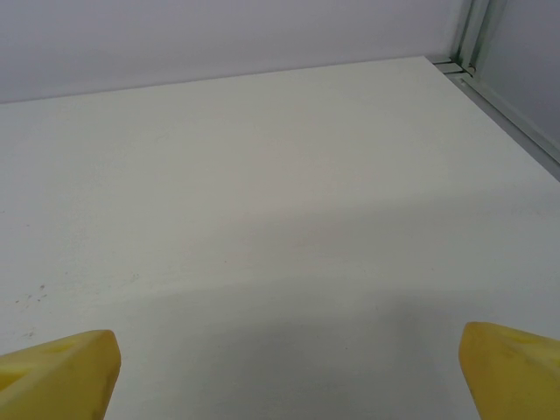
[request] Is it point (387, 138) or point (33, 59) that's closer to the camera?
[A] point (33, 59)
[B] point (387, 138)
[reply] B
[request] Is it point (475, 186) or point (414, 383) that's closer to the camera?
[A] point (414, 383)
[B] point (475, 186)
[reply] A
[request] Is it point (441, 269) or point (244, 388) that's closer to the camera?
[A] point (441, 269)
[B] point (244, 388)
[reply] B
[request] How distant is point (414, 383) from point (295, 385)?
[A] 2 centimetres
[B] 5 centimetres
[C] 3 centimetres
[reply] B
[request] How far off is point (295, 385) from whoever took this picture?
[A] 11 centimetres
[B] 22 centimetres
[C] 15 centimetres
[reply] C
